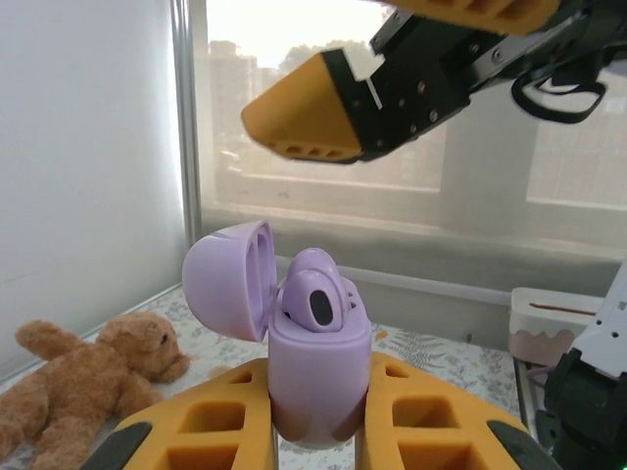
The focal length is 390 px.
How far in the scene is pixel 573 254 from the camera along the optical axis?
2.331ft

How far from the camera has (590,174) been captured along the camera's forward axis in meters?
0.673

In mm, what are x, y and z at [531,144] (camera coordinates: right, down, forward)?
(402, -164, 692)

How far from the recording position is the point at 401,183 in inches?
31.27

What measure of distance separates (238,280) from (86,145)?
0.766 m

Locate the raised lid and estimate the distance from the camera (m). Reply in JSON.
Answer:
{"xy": [228, 277], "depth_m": 0.070}

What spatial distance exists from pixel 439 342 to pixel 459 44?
62.5 centimetres

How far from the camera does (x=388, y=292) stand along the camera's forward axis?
0.855 metres

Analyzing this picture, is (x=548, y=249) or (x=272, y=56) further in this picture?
(x=272, y=56)

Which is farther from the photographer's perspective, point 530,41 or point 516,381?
point 516,381

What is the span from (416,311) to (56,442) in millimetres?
669

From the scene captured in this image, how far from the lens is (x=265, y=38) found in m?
0.807

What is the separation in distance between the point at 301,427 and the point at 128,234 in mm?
839

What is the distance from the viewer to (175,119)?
2.878 feet

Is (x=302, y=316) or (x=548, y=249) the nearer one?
(x=302, y=316)

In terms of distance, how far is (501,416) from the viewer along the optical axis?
6.4 cm

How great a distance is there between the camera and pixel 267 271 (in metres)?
0.090

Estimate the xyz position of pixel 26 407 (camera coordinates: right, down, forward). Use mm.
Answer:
(-302, 185, 408)
